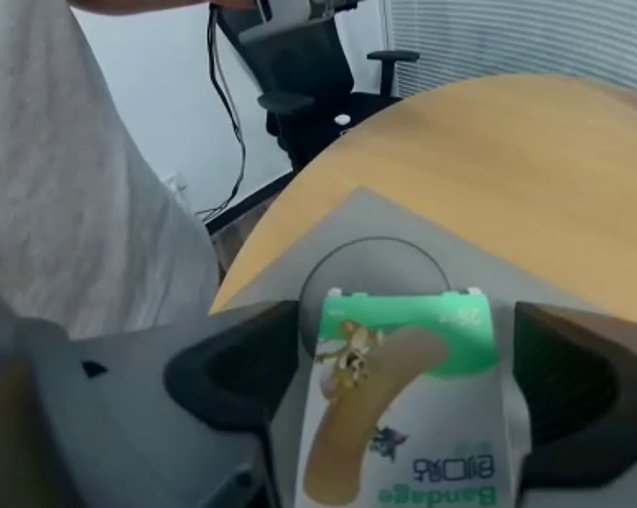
Which one is more in the foreground, the surface at (226,209) or the surface at (417,83)?
Answer:
surface at (417,83)
Say the depth of the surface at (372,28). Use m.
Answer:
0.991
Which is more close to camera, the surface at (173,104) or the surface at (478,48)?
Answer:
surface at (478,48)
Distance of the surface at (460,38) from the lens, in m?
Answer:
0.597
Can you tell how far the surface at (246,191) is from the camera, in m?
Answer:
1.627
Using depth, how far is the surface at (372,28) from the surface at (417,83), in m?
Answer:
0.448
